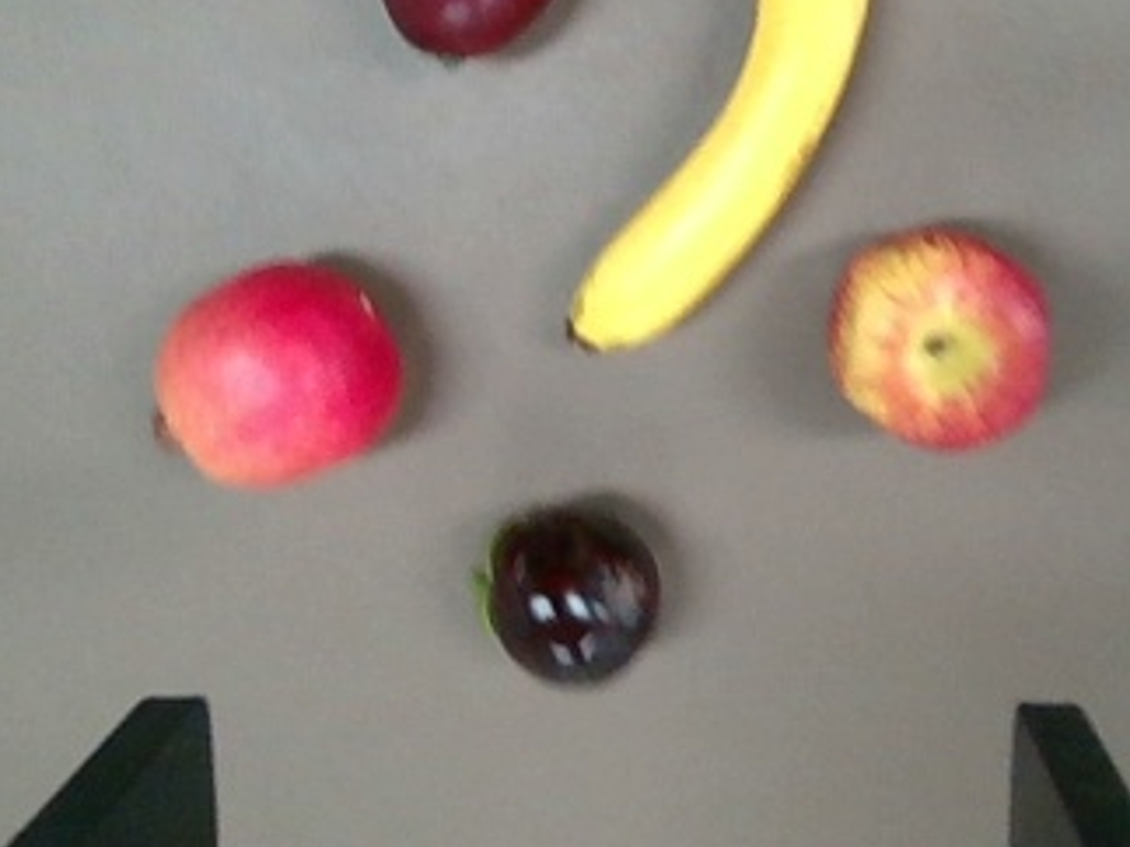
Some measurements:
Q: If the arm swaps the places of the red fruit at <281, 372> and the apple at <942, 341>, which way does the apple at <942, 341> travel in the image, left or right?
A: left
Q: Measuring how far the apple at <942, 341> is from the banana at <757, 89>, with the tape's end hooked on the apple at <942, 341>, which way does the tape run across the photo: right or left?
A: left
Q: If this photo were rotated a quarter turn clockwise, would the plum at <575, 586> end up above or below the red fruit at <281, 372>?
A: below
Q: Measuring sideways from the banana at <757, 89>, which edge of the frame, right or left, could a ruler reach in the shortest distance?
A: right
